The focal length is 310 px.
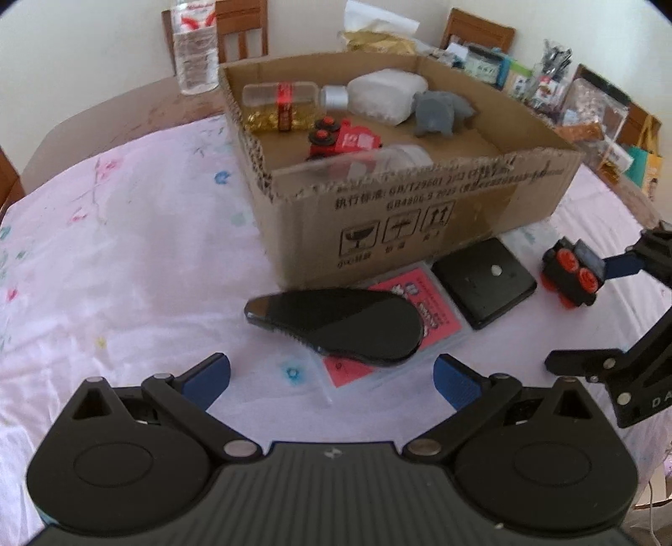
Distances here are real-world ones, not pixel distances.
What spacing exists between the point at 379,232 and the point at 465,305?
0.070m

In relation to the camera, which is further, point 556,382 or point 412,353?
point 412,353

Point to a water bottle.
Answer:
(195,45)

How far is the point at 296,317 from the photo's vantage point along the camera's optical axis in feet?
0.478

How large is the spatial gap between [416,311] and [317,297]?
4.9 centimetres

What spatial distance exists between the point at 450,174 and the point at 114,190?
27.5 cm

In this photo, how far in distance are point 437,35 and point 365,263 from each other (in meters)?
1.707

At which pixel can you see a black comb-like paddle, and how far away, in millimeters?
(344, 319), 146 millimeters

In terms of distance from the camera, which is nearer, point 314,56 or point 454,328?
point 454,328

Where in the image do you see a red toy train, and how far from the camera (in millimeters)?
[339, 143], 195 millimeters

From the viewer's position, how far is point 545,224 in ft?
0.771

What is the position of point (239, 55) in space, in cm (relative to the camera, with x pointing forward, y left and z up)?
(90.7, 34.8, 85.0)

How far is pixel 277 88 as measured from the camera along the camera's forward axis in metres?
0.228

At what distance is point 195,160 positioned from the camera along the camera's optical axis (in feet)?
0.838

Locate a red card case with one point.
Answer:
(423, 309)

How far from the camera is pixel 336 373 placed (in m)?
0.144

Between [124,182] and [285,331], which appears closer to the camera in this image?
[285,331]

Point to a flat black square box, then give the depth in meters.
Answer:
(483, 281), 0.182 meters

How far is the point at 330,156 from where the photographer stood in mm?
195

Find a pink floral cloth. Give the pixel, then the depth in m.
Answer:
(126, 252), 0.187 m

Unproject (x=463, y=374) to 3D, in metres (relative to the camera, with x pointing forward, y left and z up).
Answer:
(0.108, -0.049, -0.035)

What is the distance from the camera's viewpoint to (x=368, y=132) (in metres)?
0.211

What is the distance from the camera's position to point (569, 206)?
0.844 ft
